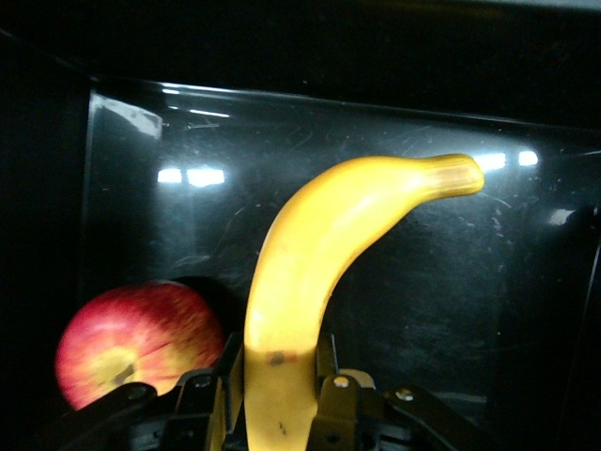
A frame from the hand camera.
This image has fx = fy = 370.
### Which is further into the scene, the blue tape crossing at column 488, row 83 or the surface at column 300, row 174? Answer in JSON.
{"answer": null}

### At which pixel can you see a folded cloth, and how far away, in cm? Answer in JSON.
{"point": null, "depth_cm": null}

